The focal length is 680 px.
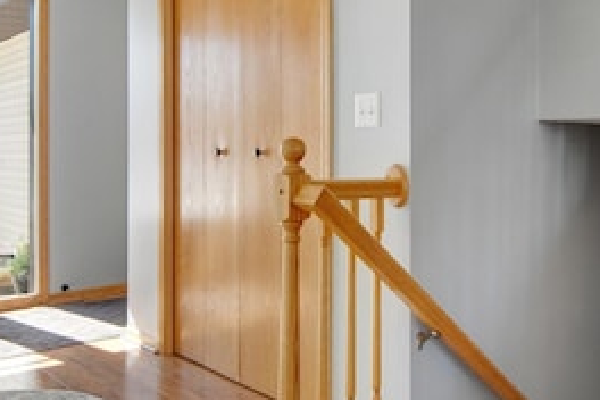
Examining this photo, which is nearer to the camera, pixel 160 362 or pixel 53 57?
pixel 160 362

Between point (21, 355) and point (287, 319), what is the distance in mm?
2219

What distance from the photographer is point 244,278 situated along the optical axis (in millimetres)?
2963

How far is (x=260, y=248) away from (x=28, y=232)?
8.15 feet

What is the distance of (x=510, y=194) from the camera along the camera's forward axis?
2491mm

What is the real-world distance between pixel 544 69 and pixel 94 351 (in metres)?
2.61

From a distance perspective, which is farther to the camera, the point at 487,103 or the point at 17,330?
the point at 17,330

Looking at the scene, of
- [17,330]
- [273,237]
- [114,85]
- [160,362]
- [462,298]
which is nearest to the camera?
[462,298]

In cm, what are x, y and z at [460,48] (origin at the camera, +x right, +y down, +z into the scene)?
(55, -52, 225)

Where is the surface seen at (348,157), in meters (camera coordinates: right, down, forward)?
(0.18, -0.15, 2.36)

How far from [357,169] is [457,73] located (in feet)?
1.55

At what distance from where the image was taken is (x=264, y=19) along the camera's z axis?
2768 millimetres

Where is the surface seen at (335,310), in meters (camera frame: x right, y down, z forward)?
(0.13, 0.38, 2.44)

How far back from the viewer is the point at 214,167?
312cm

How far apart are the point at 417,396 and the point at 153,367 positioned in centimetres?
156

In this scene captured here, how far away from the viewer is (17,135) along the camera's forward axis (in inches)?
182

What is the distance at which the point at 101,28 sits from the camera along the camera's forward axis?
4831 mm

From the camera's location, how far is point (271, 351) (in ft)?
9.34

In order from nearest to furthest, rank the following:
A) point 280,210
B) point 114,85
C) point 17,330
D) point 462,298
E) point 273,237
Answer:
point 280,210 < point 462,298 < point 273,237 < point 17,330 < point 114,85

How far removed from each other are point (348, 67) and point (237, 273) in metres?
1.13

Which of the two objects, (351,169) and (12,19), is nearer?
(351,169)

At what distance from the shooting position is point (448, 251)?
228cm

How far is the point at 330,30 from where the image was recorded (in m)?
2.37
